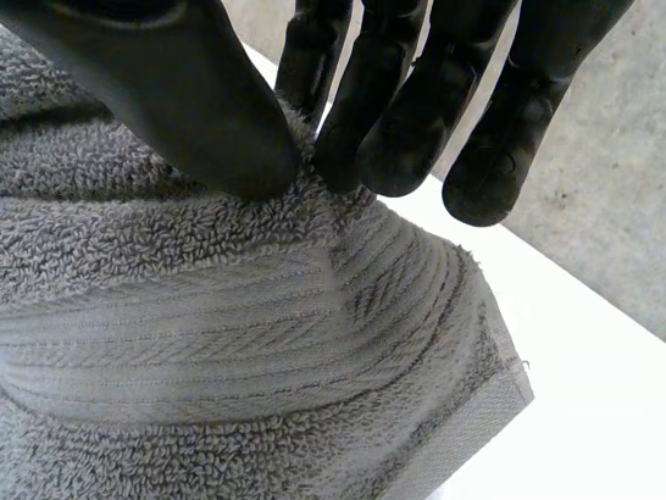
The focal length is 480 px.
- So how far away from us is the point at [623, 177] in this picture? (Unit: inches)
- 22.2 in
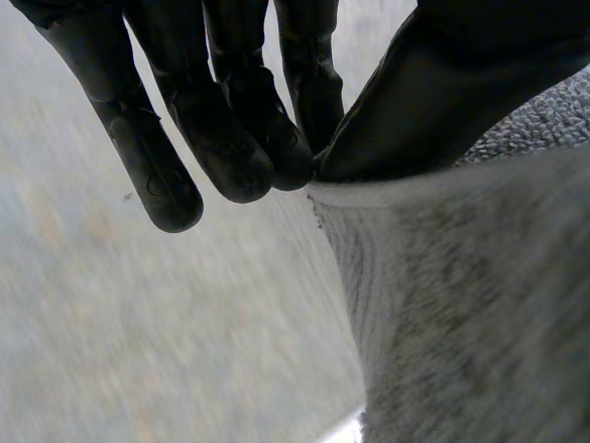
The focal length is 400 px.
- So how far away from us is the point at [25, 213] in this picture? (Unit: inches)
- 19.1 in
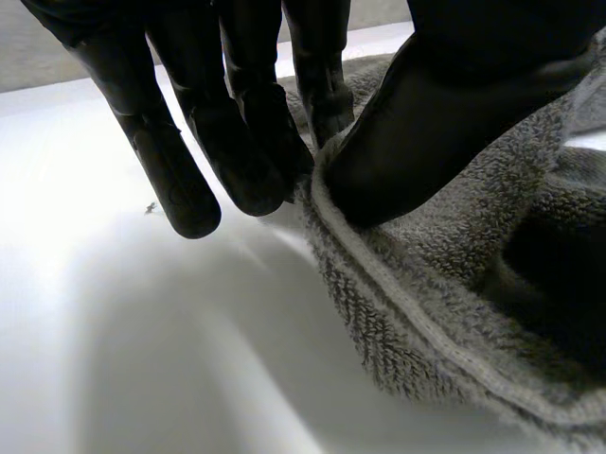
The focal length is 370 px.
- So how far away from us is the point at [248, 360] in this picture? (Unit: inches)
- 7.7 in
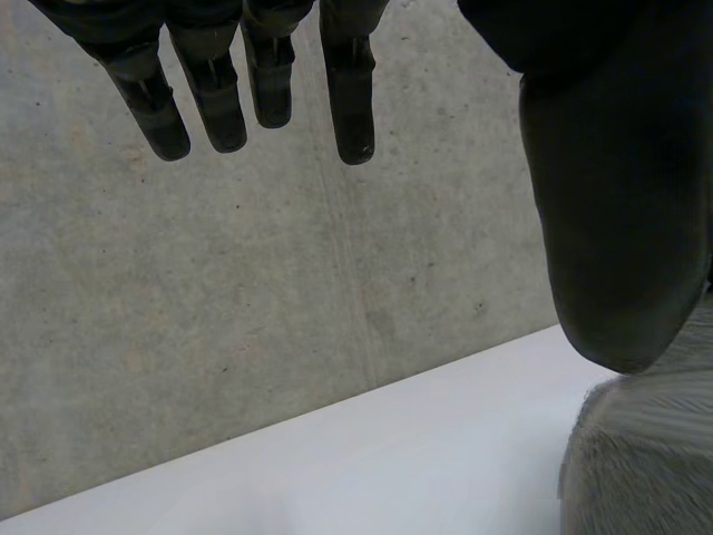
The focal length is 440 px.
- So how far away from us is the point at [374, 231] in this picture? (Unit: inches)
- 26.3 in
